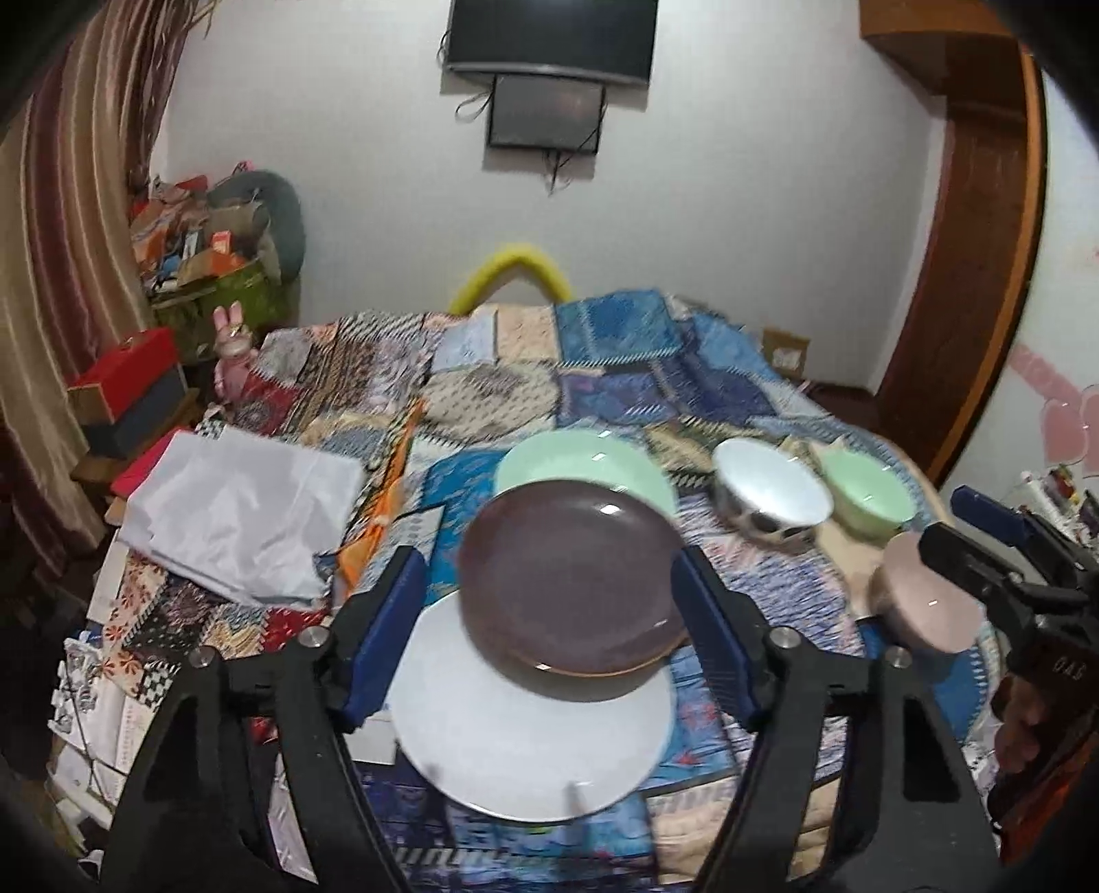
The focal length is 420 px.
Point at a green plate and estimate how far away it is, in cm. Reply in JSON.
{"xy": [583, 460], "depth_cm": 46.1}
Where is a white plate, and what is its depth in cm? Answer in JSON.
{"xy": [527, 742], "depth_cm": 22.2}
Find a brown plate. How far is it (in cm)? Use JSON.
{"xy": [571, 576], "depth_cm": 31.9}
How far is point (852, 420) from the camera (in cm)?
183.2
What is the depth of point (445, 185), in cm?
129.5
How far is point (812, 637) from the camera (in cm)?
28.6
